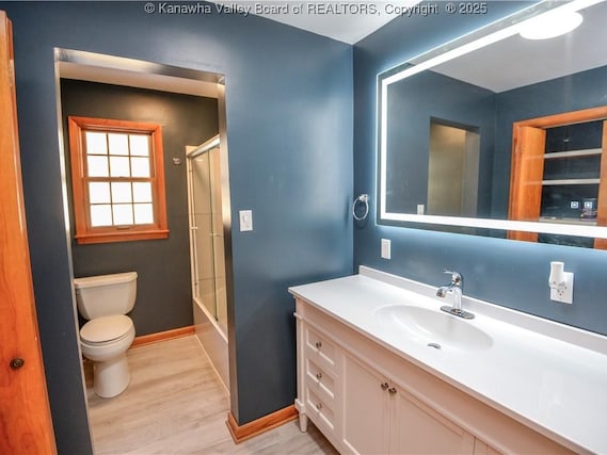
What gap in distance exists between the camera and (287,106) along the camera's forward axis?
179cm

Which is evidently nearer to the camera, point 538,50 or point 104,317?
point 538,50

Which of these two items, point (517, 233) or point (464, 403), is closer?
point (464, 403)

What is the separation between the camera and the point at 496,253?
1.28m

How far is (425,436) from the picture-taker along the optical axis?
104 centimetres

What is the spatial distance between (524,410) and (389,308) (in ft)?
2.51

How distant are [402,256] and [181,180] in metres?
2.22

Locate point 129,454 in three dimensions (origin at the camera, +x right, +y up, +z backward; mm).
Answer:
(-947, -1242, -1747)

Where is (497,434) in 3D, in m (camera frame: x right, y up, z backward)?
(0.52, -0.55, -0.81)

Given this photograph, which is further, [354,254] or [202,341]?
[202,341]

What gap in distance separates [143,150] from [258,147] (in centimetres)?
172

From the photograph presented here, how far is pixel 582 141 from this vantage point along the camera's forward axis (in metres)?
1.02

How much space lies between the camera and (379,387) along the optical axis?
123cm

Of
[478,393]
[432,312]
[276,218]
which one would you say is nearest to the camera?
[478,393]

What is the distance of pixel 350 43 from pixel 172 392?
105 inches

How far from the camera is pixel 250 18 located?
5.44 ft

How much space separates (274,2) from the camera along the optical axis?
5.14 feet

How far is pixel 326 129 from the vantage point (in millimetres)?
1939

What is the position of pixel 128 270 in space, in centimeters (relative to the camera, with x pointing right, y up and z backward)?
(-155, -38, -284)

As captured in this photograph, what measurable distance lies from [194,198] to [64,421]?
6.20 ft

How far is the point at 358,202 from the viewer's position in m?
2.03

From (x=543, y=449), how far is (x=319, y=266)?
4.52 ft

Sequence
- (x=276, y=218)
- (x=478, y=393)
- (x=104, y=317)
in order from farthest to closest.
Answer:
1. (x=104, y=317)
2. (x=276, y=218)
3. (x=478, y=393)
